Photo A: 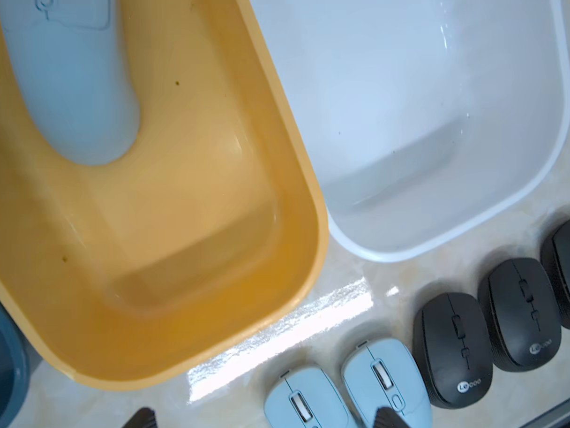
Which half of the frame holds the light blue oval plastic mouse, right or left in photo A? Left
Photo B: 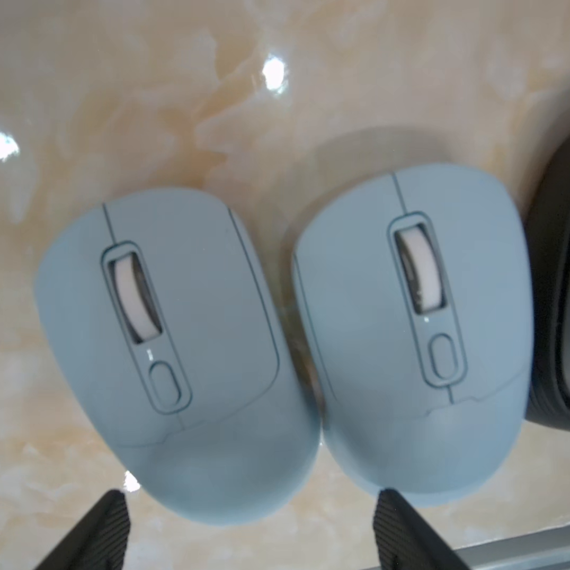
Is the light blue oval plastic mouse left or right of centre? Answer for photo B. Right
